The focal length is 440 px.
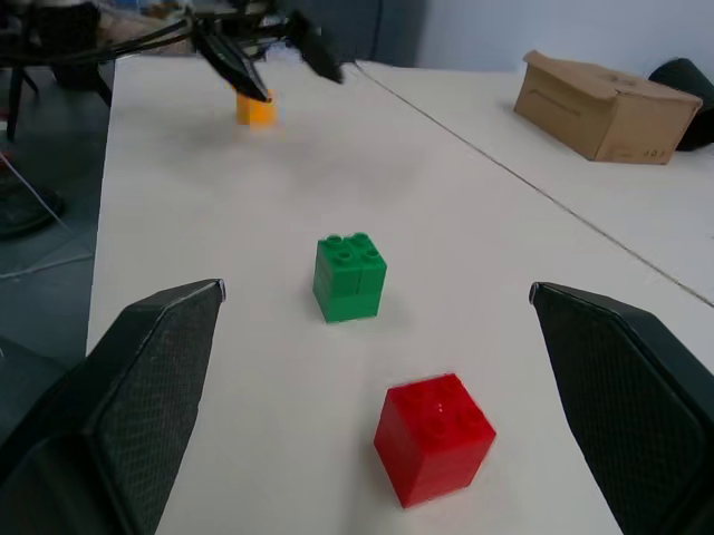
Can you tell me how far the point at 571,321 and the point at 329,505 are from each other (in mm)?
124

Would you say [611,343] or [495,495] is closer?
[611,343]

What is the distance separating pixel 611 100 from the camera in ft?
1.679

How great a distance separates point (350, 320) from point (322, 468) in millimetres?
91

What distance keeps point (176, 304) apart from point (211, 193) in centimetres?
28.6

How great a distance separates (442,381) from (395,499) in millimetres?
49

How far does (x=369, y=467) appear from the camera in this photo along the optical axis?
179mm

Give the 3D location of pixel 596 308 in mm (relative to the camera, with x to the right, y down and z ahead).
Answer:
(43, 8, 78)

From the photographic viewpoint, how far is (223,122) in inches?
18.72

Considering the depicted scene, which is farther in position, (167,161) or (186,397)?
(167,161)

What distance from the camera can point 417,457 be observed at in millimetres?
152

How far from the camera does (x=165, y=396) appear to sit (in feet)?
0.228

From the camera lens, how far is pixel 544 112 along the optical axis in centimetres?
62.1

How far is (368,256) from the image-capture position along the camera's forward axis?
234 mm

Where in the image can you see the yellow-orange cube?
(254,108)

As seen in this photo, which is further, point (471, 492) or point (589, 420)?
point (471, 492)

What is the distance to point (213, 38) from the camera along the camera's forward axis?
1.128ft

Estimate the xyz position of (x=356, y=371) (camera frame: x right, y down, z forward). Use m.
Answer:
(0.002, 0.054, 0.220)
